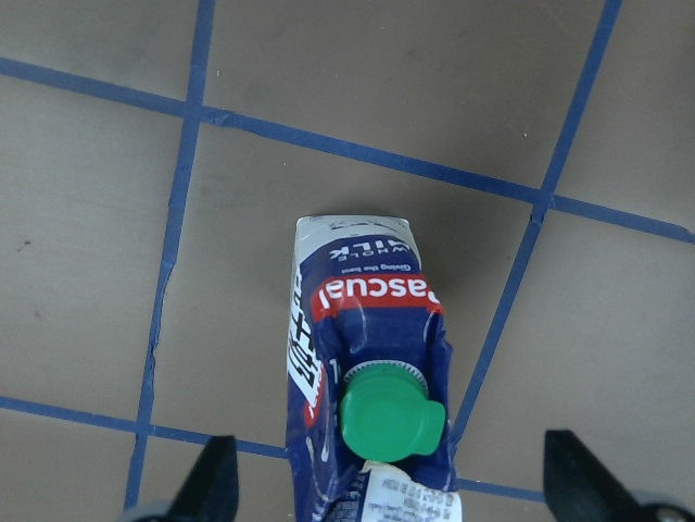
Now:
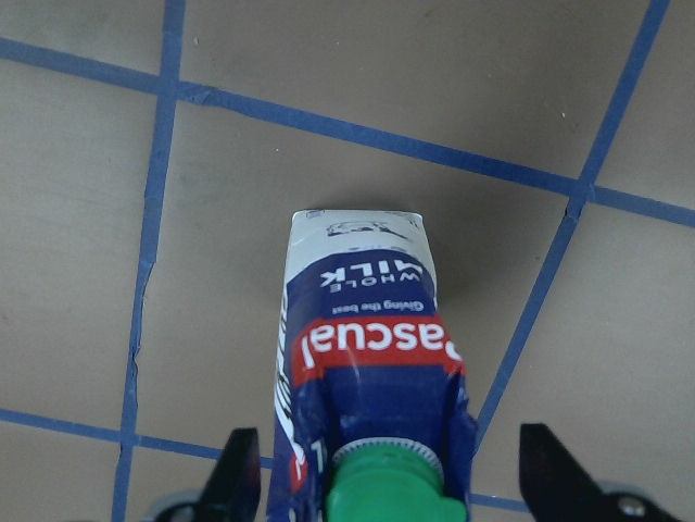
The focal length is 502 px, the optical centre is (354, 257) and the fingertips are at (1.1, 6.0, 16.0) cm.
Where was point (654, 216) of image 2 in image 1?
[605, 221]
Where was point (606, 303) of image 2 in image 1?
[570, 298]
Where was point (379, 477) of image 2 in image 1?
[380, 382]
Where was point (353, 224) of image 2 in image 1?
[352, 221]
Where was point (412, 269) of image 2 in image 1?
[401, 245]
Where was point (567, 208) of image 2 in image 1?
[532, 214]
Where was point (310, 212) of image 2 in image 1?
[312, 217]
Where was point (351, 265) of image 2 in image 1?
[353, 244]
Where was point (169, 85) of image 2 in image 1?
[194, 109]
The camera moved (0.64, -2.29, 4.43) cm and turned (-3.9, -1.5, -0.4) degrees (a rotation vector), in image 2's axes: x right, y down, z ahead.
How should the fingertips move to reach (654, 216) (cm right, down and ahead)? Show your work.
Same point in image 1: (605, 221)
Lens distortion: small
Corrected for the turn = (605, 221) rotated by (3.9, 1.5, 0.4) degrees = (624, 188)
Parallax in x = 624 - 654 = -30 px
Pixels from centre = 624 - 354 = 270 px
Depth = (focal length * move right - pixels from centre * move ahead) / parallax = (502 * 0.64 - 270 * 4.43) / (-30) = (321.28 - 1196.1) / (-30) = -874.82 / (-30) = 29.2 cm
Right of the camera = (x - centre x) * depth / focal length = (654 - 354) * 29.2 / 502 = 17.5 cm
Down from the camera = (y - centre y) * depth / focal length = (216 - 257) * 29.2 / 502 = -2.4 cm
Offset = (right, down, depth) - fingertips = (17.5, -2.4, 29.2) - (1.1, 6.0, 16.0) = (16.4, -8.4, 13.2) cm
Between the fingers? no
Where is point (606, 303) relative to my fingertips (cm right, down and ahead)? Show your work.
Same point in image 1: (570, 298)
Lens distortion: small
Corrected for the turn = (570, 298) rotated by (3.9, 1.5, 0.4) degrees = (585, 266)
Parallax in y = 266 - 303 = -37 px
Pixels from centre = 266 - 257 = 9 px
Depth = (focal length * move down - pixels from centre * move ahead) / parallax = (502 * (-2.29) - 9 * 4.43) / (-37) = (-1149.58 - 39.87) / (-37) = -1189.45 / (-37) = 32.1 cm
Right of the camera = (x - centre x) * depth / focal length = (606 - 354) * 32.1 / 502 = 16.1 cm
Down from the camera = (y - centre y) * depth / focal length = (303 - 257) * 32.1 / 502 = 2.9 cm
Offset = (right, down, depth) - fingertips = (16.1, 2.9, 32.1) - (1.1, 6.0, 16.0) = (15.0, -3.1, 16.1) cm
Between the fingers? no
